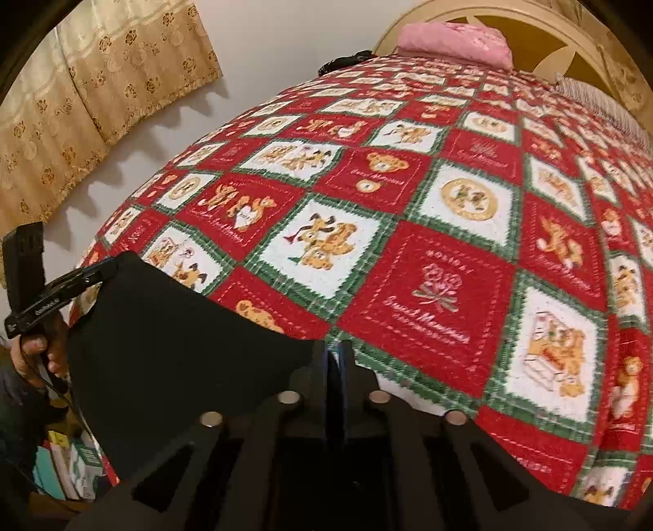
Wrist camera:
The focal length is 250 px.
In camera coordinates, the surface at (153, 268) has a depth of 19 cm.
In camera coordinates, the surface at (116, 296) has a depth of 17 cm.
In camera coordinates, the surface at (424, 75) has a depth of 49 cm.
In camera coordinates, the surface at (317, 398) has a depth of 8 cm.
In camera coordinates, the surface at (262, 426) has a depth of 6 cm.
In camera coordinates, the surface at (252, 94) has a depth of 116 cm.
